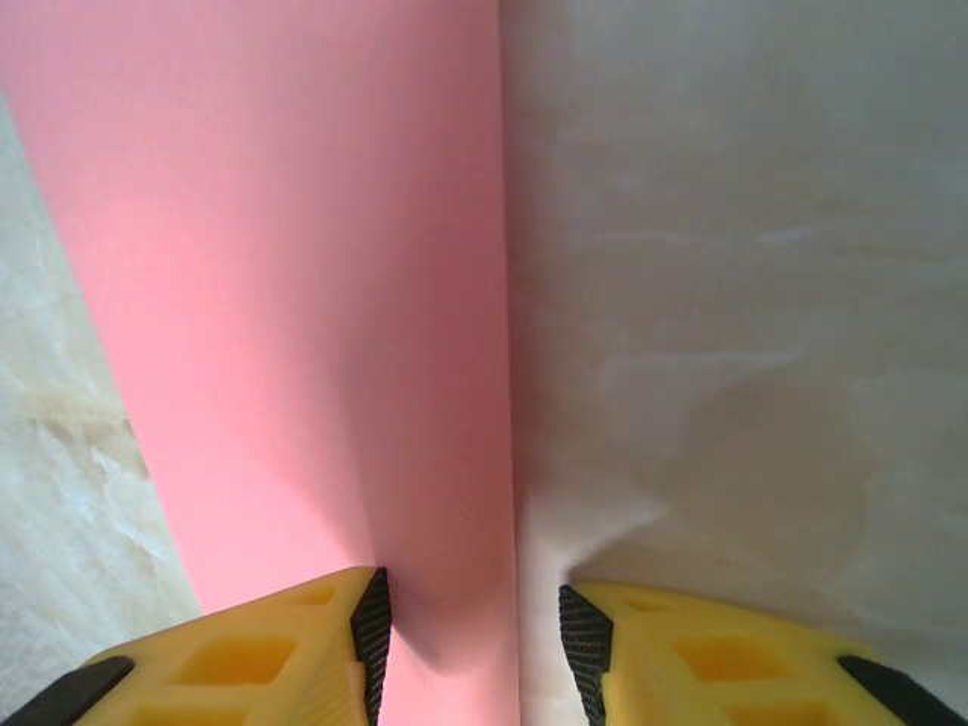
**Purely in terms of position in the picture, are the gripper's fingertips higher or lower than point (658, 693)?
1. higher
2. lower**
1.

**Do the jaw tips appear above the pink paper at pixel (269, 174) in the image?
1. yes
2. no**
2.

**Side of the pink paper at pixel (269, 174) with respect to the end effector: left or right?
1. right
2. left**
2.

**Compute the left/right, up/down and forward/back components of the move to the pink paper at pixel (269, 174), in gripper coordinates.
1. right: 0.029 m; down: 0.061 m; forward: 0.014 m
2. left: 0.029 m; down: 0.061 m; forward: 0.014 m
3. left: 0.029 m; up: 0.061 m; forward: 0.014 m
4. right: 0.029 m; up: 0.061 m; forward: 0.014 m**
3.

